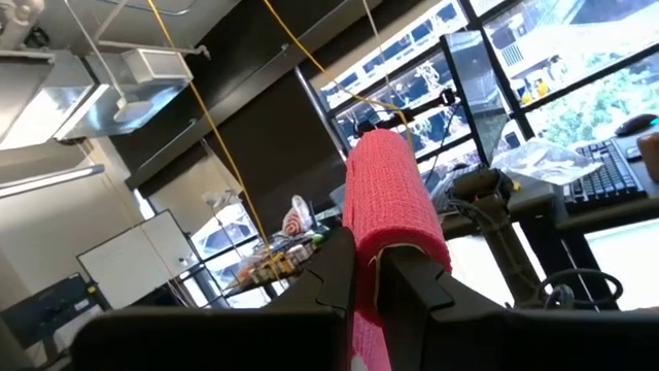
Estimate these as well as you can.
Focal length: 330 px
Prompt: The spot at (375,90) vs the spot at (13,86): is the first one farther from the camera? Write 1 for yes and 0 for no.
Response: 1

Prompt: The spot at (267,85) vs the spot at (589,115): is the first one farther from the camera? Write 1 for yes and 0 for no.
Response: 1

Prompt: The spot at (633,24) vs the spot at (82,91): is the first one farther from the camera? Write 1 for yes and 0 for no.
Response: 0

